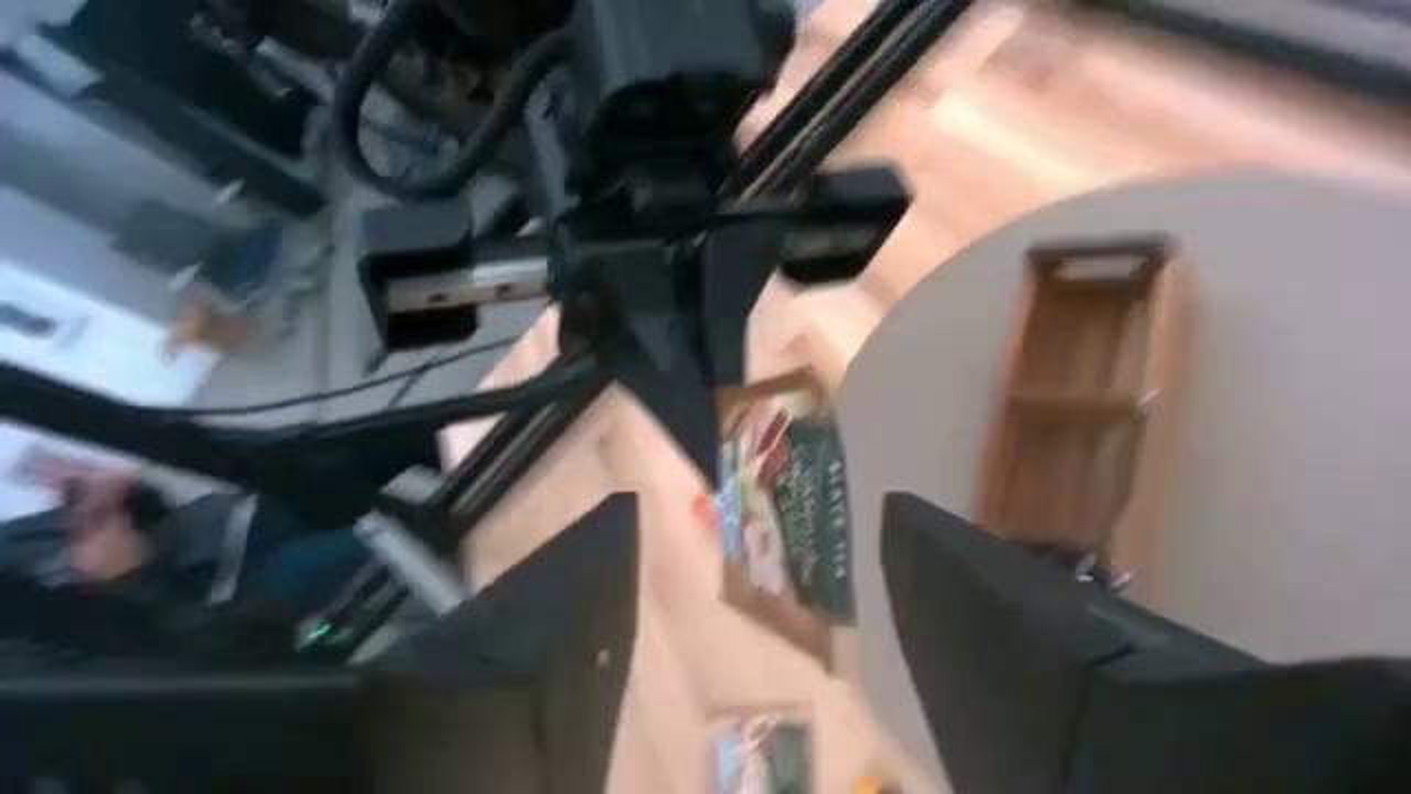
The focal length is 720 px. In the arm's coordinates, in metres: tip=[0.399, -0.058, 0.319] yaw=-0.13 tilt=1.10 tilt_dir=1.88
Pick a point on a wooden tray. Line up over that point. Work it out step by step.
Wooden tray: pixel (1074, 473)
Going straight down, the gripper lands at: (1184, 747)
Offset right in the image ≈ -0.007 m
Offset up in the image ≈ 0.135 m
Image right, in the arm's axes = (cos(yaw), sin(yaw)) = (cos(-0.13), sin(-0.13)) = (0.992, -0.130)
Image up, in the arm's axes = (-sin(yaw), cos(yaw)) = (0.130, 0.992)
Move = offset right * image right + offset up * image up = -0.007 * (0.992, -0.130) + 0.135 * (0.130, 0.992) = (0.011, 0.135) m
Target = tip + move = (0.399, -0.058) + (0.011, 0.135) = (0.410, 0.077) m
Length of the move = sqrt(0.011^2 + 0.135^2) = 0.135 m
Already lined up (within 0.02 m)? 0.135 >= 0.02, so no
